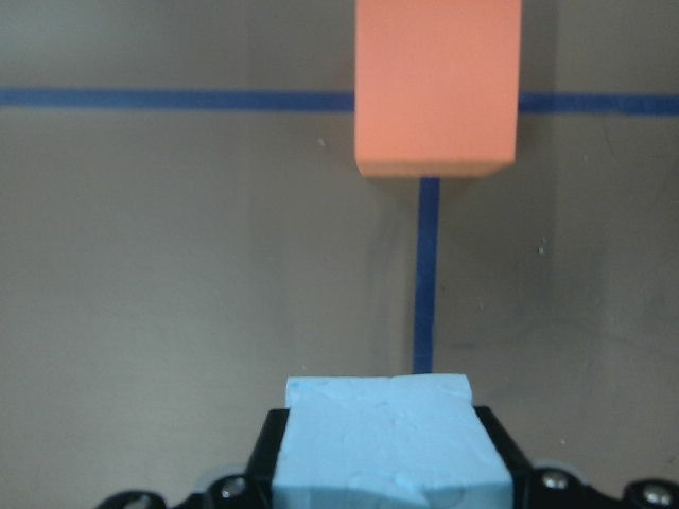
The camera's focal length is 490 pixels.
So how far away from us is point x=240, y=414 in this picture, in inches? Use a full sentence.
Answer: The z-distance from the camera to point x=240, y=414 is 10.1 inches.
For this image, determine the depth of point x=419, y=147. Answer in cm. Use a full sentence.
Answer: Relative to the camera, point x=419, y=147 sits at a depth of 18.3 centimetres.
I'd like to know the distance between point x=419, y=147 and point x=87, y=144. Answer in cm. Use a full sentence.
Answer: The distance from point x=419, y=147 to point x=87, y=144 is 17.4 centimetres.
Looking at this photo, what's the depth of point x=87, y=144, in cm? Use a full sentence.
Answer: Measured from the camera, point x=87, y=144 is 25.2 centimetres away.
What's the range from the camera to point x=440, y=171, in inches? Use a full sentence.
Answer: From the lens, point x=440, y=171 is about 8.4 inches away.
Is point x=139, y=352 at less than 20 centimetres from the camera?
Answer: nope
